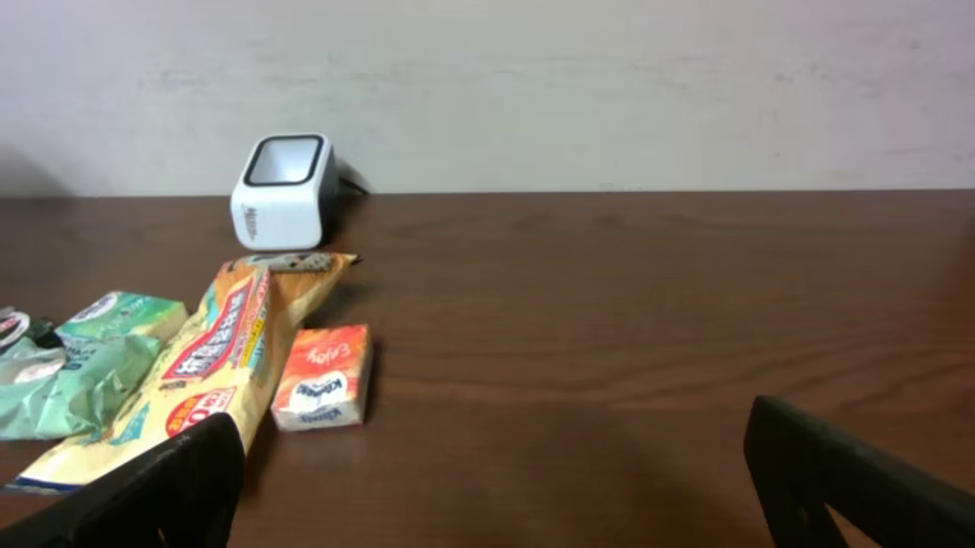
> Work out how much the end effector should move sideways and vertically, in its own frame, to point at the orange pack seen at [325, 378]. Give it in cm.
9.9 cm left and 11.5 cm down.
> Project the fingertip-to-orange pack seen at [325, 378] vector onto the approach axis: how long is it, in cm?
About 17.7 cm.
